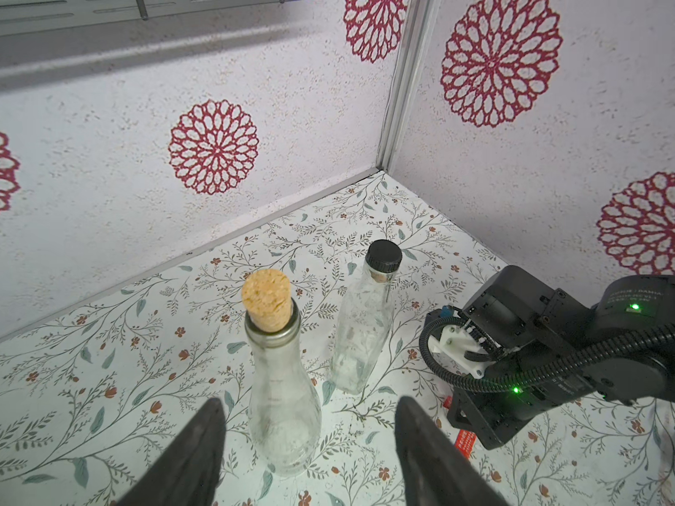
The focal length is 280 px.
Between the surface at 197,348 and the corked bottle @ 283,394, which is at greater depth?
the surface at 197,348

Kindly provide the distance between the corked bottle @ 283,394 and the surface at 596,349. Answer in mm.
232 mm

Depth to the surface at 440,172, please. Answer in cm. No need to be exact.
72 cm

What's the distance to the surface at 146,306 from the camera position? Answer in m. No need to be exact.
0.47 m

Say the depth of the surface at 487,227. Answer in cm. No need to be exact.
69 cm

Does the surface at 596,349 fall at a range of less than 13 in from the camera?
yes

